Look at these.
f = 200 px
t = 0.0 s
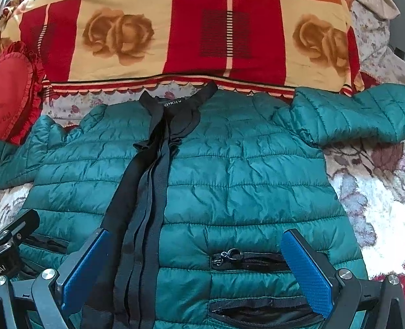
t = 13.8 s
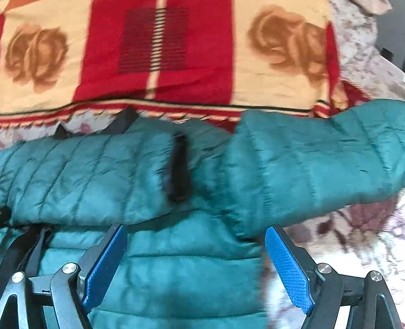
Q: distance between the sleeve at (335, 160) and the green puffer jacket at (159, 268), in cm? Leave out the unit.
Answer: 19.6
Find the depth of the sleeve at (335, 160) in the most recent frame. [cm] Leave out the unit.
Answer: 17.7
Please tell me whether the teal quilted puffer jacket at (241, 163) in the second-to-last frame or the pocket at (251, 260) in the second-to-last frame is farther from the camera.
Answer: teal quilted puffer jacket
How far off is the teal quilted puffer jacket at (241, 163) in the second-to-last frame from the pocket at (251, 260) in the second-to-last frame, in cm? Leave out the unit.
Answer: 12.1
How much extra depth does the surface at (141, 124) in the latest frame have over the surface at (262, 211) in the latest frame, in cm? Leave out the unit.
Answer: 15.8
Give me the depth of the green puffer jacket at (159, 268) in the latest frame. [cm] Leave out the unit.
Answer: 14.2
